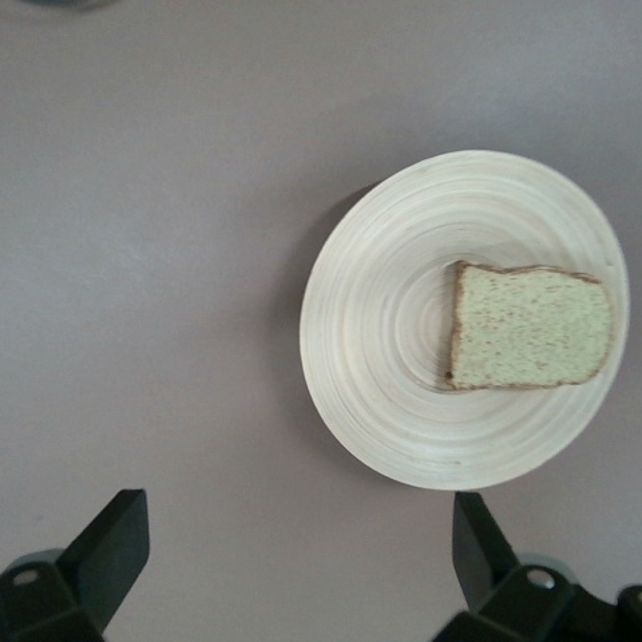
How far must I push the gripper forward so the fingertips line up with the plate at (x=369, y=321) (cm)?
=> 30.6
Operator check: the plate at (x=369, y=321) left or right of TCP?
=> right
